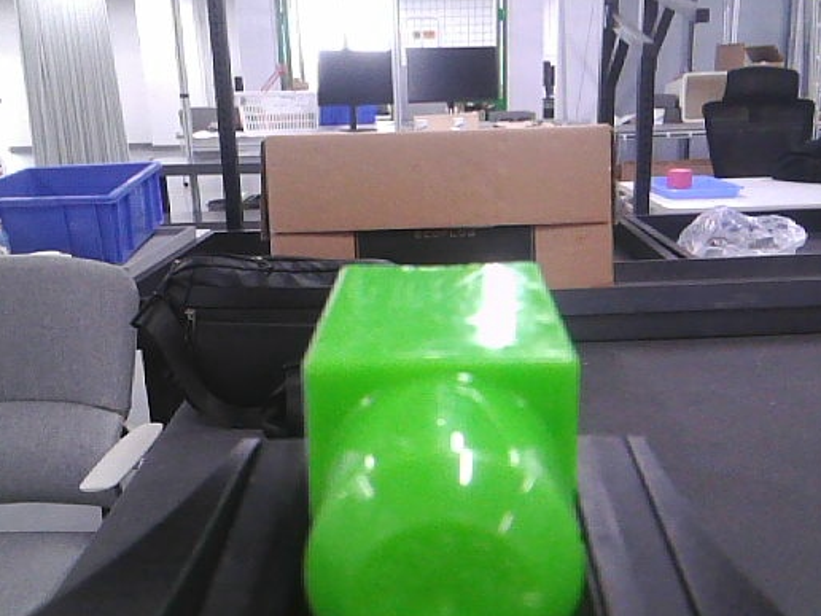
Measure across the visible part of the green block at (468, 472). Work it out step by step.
Physical size ≈ 2.8 cm
Opposite edges: (310, 474), (577, 472)
Size in the image = √((577 - 310)² + (474 - 472)²) = 267 px
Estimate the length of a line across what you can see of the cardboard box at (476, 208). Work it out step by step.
Physical size ≈ 45.0 cm
Opposite edges: (268, 212), (611, 206)
Size in the image = √((611 - 268)² + (212 - 206)²) = 343 px
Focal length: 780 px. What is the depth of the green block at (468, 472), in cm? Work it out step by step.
Distance = focal length · physical size / size in the image = 780 · 2.8 / 267 = 8.2 cm
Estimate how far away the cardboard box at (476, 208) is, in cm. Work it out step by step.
Distance = focal length · physical size / size in the image = 780 · 45.0 / 343 = 102.3 cm
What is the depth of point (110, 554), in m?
0.63
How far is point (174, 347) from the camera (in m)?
0.85
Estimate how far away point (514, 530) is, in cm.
7.3
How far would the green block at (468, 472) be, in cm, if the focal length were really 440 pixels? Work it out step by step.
Distance = focal length · physical size / size in the image = 440 · 2.8 / 267 = 4.6 cm
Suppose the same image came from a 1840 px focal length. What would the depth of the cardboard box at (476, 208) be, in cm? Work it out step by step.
Distance = focal length · physical size / size in the image = 1840 · 45.0 / 343 = 241.4 cm
